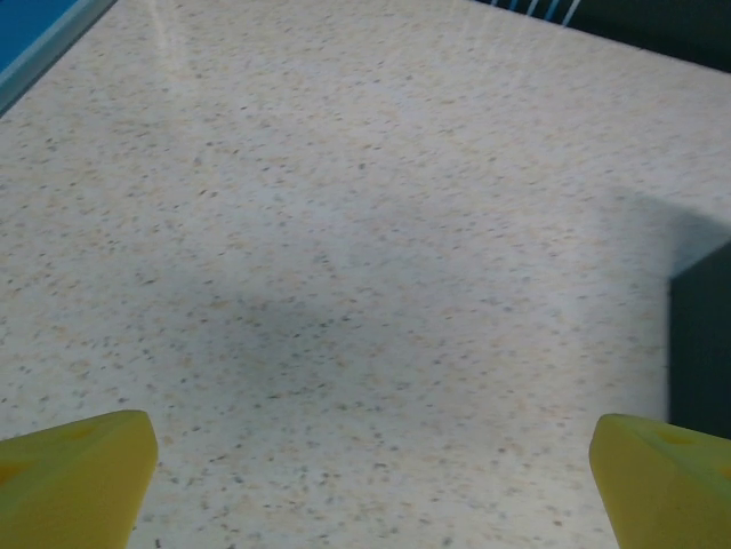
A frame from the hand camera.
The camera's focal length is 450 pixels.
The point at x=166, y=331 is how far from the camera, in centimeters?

approximately 22.1 centimeters

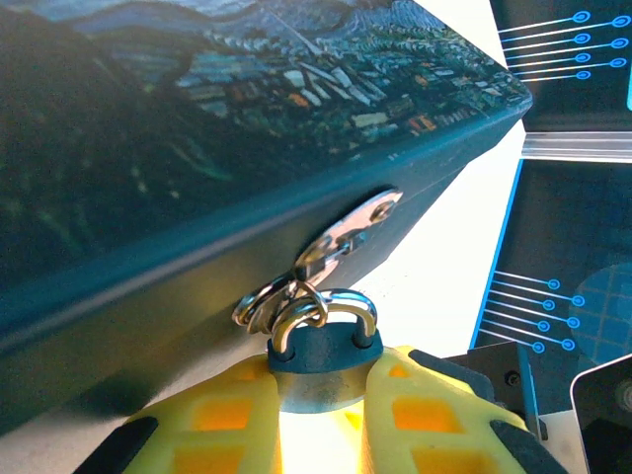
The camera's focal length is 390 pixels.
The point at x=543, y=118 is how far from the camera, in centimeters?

approximately 66.8 centimeters

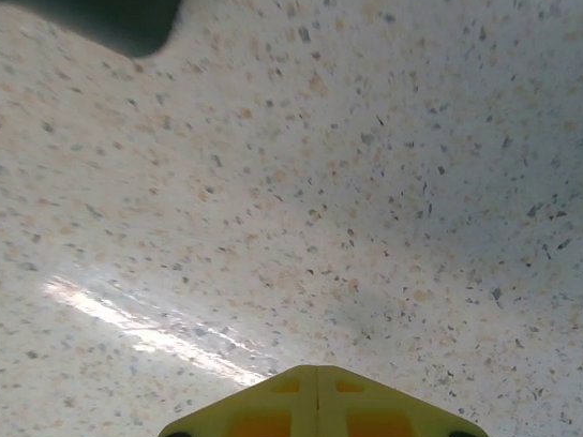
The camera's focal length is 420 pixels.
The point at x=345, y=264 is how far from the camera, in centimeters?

approximately 15.0 centimeters

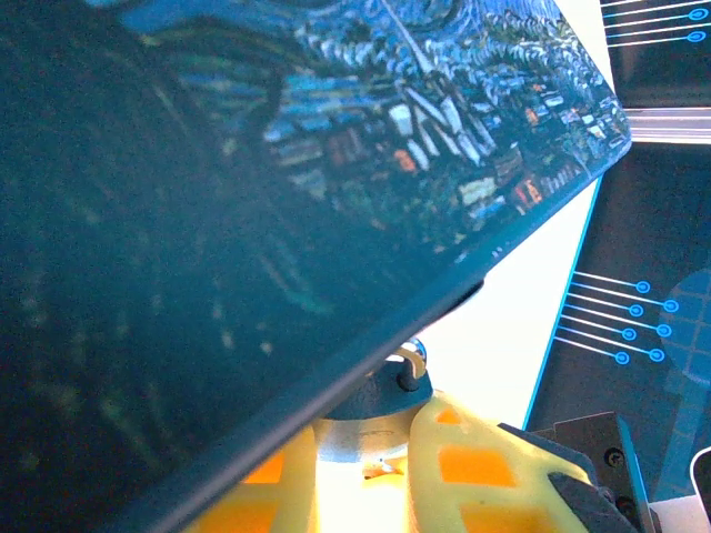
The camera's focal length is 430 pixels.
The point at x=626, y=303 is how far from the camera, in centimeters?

approximately 64.5 centimeters

